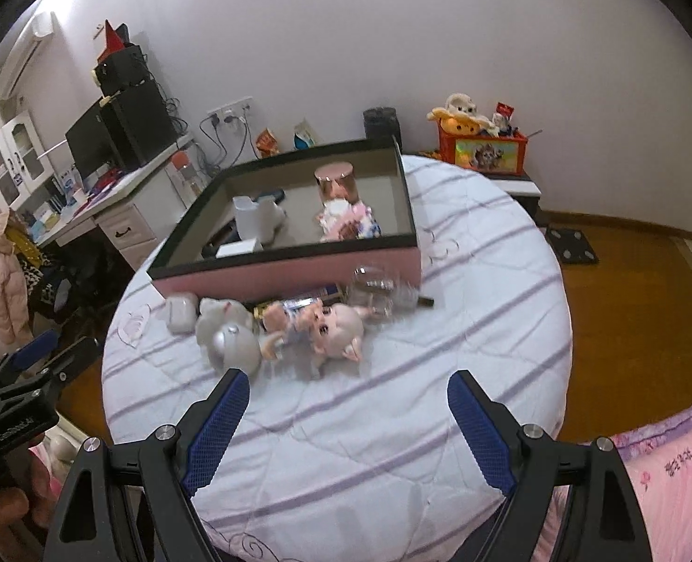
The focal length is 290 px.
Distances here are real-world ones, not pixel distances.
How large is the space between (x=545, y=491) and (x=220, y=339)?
21.4 cm

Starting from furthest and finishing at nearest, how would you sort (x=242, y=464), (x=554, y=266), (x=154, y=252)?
(x=154, y=252) > (x=554, y=266) > (x=242, y=464)

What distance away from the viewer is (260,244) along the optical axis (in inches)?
12.10

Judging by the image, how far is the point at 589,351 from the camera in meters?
0.779

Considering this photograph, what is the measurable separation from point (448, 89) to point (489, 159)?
347 millimetres

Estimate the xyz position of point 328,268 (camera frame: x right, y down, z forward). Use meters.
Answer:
(-0.014, -0.011, 0.237)

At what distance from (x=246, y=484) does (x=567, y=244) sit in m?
1.567

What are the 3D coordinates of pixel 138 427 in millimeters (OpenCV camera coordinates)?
(-195, 134, 191)

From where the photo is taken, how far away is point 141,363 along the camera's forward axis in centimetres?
24.3

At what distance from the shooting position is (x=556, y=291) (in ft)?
0.700

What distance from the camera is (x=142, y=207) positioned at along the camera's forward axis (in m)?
0.890

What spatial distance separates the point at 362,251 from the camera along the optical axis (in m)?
0.223

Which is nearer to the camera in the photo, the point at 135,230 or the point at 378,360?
the point at 378,360

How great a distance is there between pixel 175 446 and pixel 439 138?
48.39 inches

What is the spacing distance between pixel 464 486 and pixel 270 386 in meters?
0.157

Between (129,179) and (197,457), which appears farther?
(129,179)

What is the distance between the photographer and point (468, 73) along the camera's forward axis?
85.2 cm

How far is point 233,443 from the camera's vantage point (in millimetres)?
177

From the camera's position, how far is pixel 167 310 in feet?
0.865

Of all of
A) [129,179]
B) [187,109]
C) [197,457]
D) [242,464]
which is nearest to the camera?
[197,457]

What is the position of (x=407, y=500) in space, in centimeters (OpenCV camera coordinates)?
(3.7, 13.1, 13.3)

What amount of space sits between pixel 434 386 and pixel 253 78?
1.307 metres

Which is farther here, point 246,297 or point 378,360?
point 246,297
